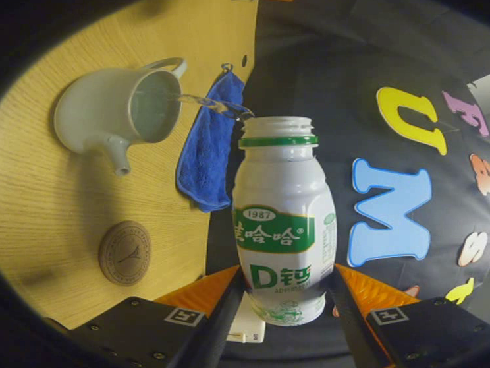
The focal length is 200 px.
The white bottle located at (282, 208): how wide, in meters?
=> About 0.053 meters.
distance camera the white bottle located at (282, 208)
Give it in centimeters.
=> About 8.8 centimeters.
